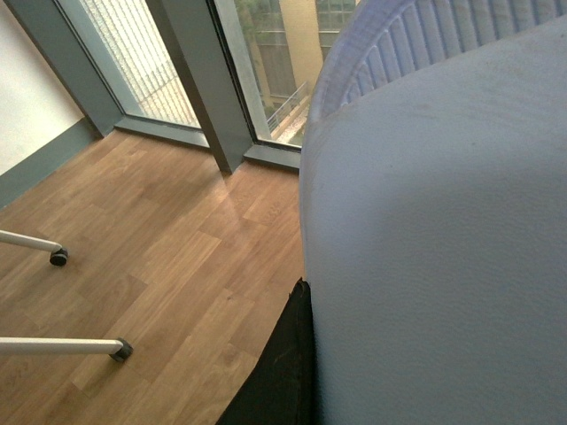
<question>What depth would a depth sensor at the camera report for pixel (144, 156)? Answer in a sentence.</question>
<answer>I'd say 143.2 cm.</answer>
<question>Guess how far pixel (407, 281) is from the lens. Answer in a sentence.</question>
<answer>The camera is 6.8 cm from pixel (407, 281).</answer>
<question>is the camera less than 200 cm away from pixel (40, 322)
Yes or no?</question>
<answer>yes</answer>
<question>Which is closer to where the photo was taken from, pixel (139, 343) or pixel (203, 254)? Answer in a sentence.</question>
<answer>The closer one is pixel (139, 343).</answer>
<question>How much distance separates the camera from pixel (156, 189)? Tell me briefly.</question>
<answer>125.2 cm.</answer>
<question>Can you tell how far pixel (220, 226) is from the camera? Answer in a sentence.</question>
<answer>It's 107.7 cm away.</answer>
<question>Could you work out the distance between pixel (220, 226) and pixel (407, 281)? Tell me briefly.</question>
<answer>Estimated: 103.2 cm.</answer>
